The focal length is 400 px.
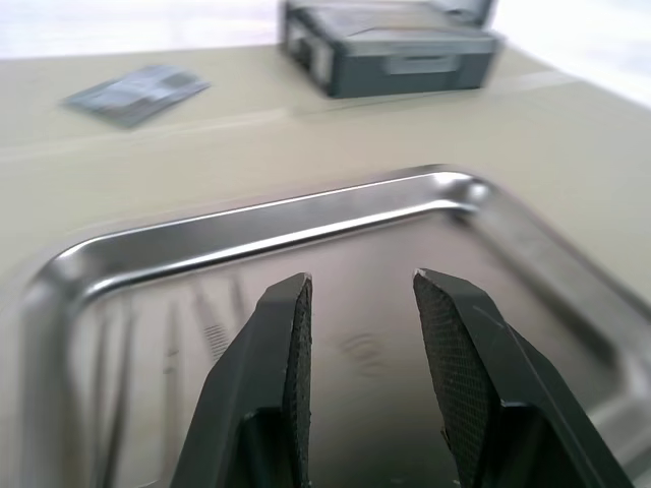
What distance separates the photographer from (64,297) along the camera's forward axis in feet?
0.63

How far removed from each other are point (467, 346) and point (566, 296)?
8.17 inches

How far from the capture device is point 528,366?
0.210ft

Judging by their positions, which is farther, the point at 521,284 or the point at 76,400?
the point at 521,284

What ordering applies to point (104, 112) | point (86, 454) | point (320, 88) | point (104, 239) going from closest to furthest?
point (86, 454), point (104, 239), point (104, 112), point (320, 88)

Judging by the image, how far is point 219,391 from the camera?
6.2 centimetres

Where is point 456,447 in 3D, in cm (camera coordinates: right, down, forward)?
(2.4, 3.8, 7.4)

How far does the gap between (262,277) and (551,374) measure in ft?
0.59

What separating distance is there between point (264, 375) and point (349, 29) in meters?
0.44

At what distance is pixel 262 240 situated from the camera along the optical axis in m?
0.24

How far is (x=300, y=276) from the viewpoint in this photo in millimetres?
95

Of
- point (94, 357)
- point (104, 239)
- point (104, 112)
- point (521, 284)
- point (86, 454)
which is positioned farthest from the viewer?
point (104, 112)

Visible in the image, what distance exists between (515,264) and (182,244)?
0.21m

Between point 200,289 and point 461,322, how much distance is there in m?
0.17

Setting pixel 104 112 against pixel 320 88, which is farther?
pixel 320 88

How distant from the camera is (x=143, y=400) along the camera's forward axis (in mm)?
171

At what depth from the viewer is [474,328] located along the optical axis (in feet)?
0.23

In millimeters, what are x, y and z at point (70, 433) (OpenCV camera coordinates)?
(-96, 71, 148)

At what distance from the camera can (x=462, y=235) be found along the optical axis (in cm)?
28.0

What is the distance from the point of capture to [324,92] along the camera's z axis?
17.53 inches

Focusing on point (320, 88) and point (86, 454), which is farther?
point (320, 88)

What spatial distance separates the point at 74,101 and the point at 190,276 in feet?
0.90

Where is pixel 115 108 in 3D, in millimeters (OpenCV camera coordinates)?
(-199, -126, 373)
